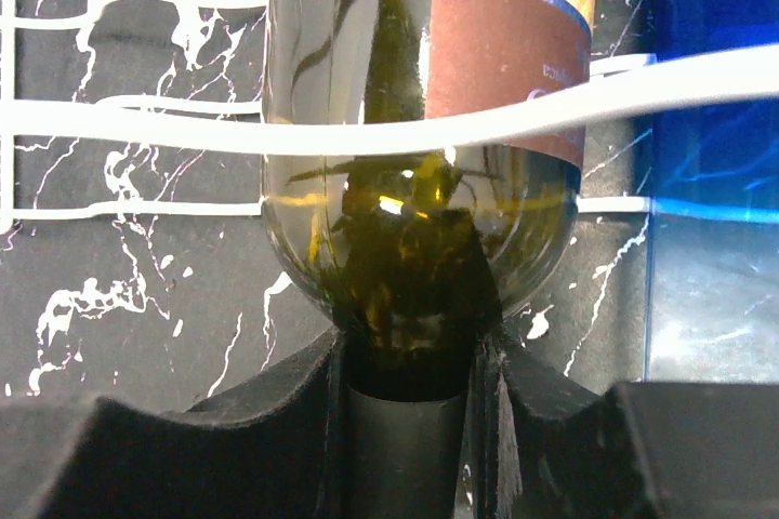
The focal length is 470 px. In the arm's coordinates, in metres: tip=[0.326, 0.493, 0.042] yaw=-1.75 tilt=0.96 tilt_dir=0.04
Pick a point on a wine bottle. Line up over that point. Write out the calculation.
Wine bottle: at (421, 237)
Spot straight below the gripper: (434, 316)
Gap right in the picture ≈ 0.020 m, after correcting for the viewing angle (in raw pixels, the point is left of the landing spot)
Gap up in the picture ≈ 0.020 m
Picture right, in the arm's axes = (cos(yaw), sin(yaw)) = (cos(-1.75), sin(-1.75)) = (-0.178, -0.984)
Picture up, in the arm's axes = (-sin(yaw), cos(yaw)) = (0.984, -0.178)
Move = gap right × picture right + gap up × picture up = 0.020 × (-0.178, -0.984) + 0.020 × (0.984, -0.178) = (0.016, -0.023) m
New position = tip + move = (0.326, 0.493) + (0.016, -0.023) = (0.342, 0.470) m
Length of the move = √(0.016² + (-0.023)²) = 0.028 m
Lined up already (within 0.02 m)? 0.028 ≥ 0.02, so no
